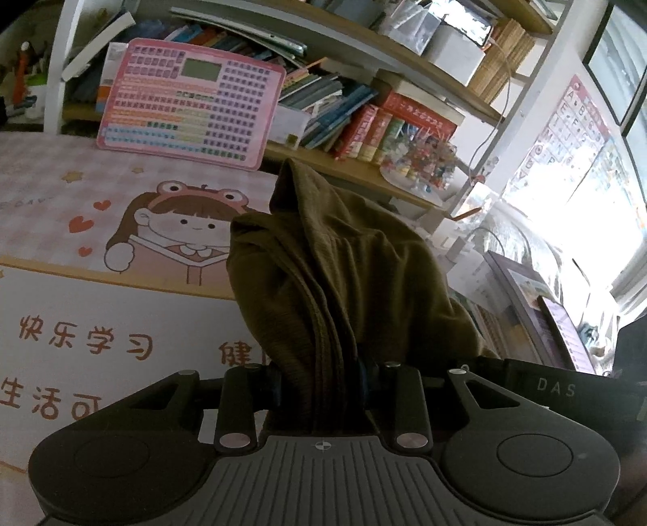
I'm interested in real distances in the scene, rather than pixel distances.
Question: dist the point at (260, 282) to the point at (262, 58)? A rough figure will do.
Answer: 534 mm

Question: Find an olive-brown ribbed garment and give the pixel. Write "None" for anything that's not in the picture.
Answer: (344, 275)

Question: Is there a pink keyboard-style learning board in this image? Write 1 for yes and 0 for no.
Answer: 1

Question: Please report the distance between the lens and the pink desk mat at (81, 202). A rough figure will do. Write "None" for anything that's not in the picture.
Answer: 283 mm

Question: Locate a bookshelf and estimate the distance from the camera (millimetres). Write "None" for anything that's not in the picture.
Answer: (364, 121), 585 mm

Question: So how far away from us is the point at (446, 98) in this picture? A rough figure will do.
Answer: 573 mm

